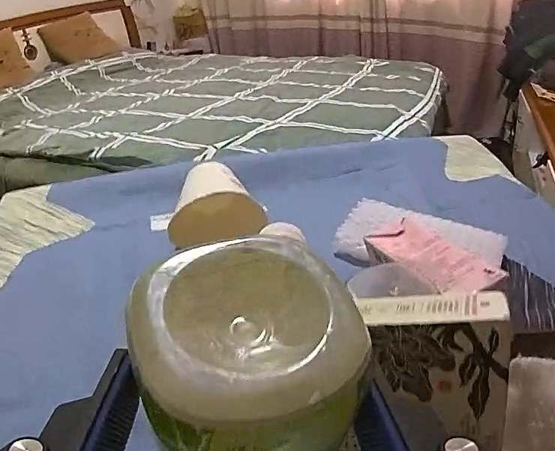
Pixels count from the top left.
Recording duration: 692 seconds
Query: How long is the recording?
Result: The recording is 692 seconds long.
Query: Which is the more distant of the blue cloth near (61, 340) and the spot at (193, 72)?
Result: spot at (193, 72)
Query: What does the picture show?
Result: A gripper holds a bottle with its base toward the camera, above a blue cloth in a bedroom.
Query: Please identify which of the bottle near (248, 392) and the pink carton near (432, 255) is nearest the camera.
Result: bottle
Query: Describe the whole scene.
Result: A bottle is held in front of the camera over a surface covered with a blue cloth, where a tipped cup, a pink carton, a floral-printed box and a white textured cloth also sit. Behind it is a bed with a green and white checked cover, with curtains beyond.
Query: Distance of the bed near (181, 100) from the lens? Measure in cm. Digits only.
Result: 180.2
